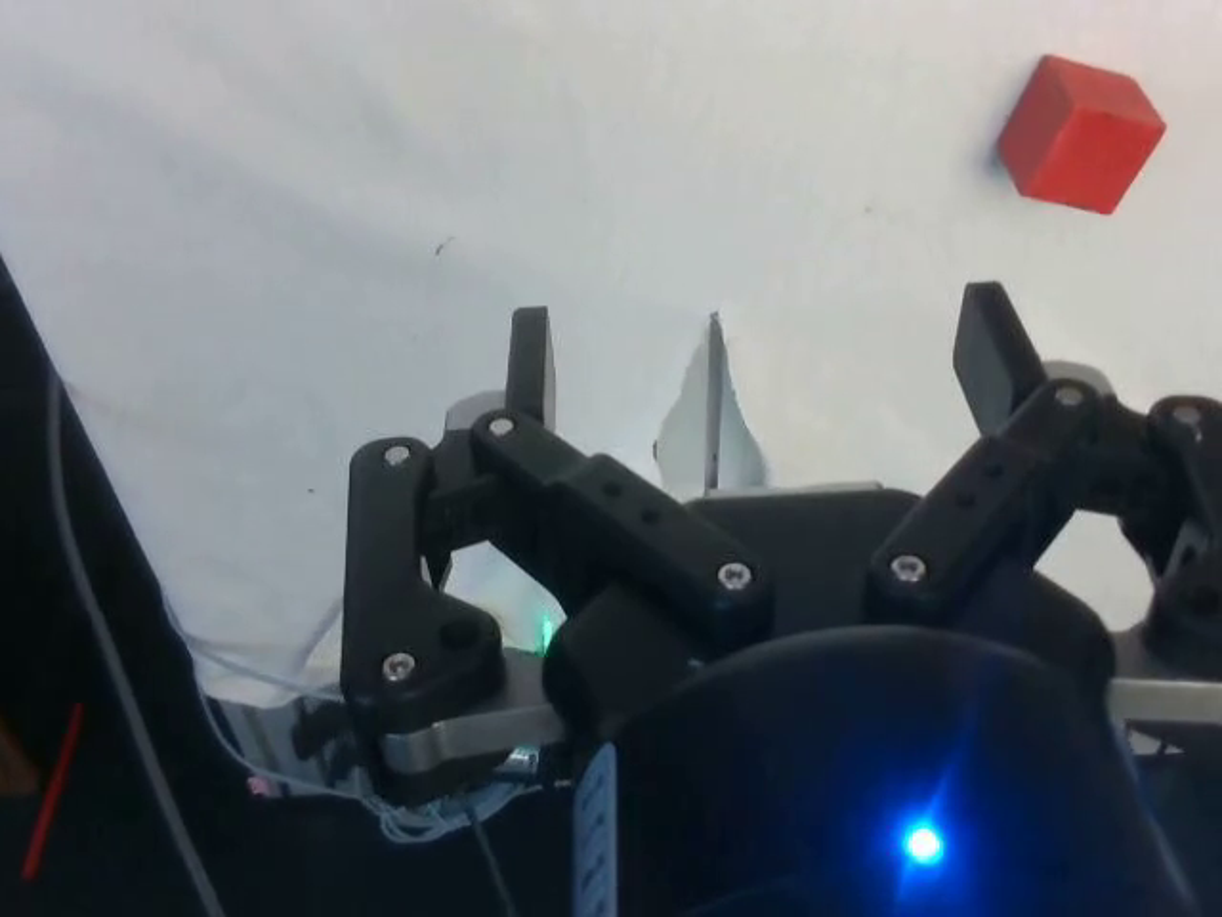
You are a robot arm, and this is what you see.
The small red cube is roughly sixty-five millimetres across.
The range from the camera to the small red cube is five hundred thirty-one millimetres.
